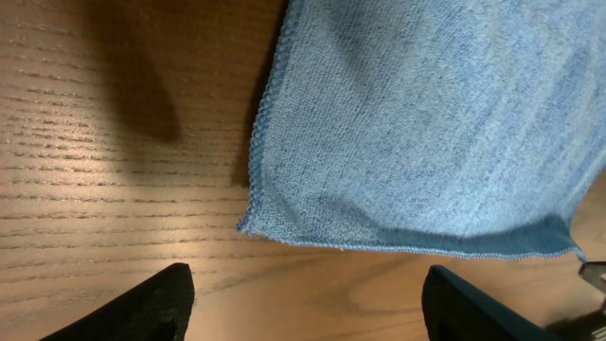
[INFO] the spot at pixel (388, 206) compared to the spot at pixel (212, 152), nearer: the spot at pixel (212, 152)
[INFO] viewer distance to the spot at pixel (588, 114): 22cm
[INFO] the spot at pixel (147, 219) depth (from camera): 13cm
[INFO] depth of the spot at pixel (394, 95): 15cm
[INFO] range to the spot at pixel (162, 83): 11cm
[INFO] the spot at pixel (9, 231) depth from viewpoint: 11cm
